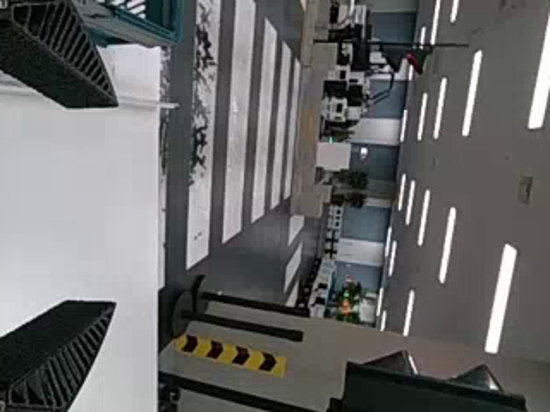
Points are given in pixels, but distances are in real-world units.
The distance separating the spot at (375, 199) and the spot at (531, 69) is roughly 35.1 ft.
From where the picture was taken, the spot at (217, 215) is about 10.4 ft away.
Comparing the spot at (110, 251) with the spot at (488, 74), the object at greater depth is the spot at (488, 74).
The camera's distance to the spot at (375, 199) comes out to 47.7 ft.
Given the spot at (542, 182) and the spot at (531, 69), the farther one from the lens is the spot at (531, 69).
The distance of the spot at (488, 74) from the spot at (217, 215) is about 14.6 ft.
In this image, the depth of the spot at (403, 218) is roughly 38.4 ft.
